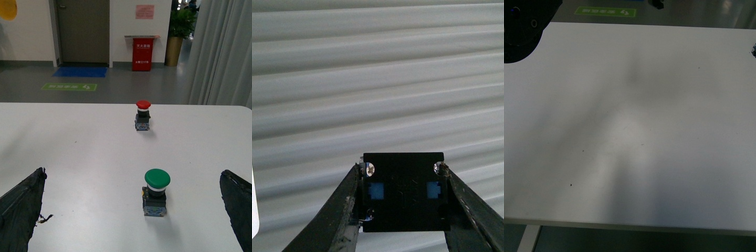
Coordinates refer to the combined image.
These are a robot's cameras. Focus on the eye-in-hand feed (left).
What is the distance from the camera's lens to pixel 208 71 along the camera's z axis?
1591mm

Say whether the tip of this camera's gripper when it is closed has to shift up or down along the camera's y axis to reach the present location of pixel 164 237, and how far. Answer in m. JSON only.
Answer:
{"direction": "down", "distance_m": 0.140}

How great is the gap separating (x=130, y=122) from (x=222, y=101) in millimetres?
1031

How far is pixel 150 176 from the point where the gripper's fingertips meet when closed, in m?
0.214

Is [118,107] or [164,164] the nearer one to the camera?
[164,164]

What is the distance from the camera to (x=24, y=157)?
45.1 cm

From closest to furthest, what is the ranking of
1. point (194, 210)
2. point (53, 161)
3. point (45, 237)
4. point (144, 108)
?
point (45, 237) < point (194, 210) < point (53, 161) < point (144, 108)

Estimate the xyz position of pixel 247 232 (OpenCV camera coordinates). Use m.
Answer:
(0.047, 0.041, 0.084)

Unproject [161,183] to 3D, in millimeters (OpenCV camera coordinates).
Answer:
(49, 80, 292)

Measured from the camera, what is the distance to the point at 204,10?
5.214ft

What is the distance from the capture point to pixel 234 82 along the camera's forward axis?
130.8cm

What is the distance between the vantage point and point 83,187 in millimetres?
384

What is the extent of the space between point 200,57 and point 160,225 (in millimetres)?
1596

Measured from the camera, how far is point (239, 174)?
439mm

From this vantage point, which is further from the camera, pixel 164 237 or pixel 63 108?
pixel 63 108

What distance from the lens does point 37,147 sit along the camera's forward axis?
485 millimetres

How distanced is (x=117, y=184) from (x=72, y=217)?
0.103 m

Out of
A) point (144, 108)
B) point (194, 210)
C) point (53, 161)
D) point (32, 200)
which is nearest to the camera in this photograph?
point (32, 200)

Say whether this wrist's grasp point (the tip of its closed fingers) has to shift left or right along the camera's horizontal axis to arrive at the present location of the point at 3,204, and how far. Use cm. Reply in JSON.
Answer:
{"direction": "left", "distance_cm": 4.4}

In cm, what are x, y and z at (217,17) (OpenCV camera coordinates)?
(62.2, -74.3, 147.5)

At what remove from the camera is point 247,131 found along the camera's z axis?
23.20 inches

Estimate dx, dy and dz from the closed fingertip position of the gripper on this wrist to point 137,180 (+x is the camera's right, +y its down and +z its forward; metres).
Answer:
(0.021, 0.082, 0.306)

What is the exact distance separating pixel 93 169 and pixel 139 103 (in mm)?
211

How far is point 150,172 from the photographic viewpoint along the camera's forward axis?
1.018 feet

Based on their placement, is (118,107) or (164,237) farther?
(118,107)

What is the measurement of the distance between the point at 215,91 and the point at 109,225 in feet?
4.579

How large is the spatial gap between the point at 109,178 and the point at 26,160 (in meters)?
0.193
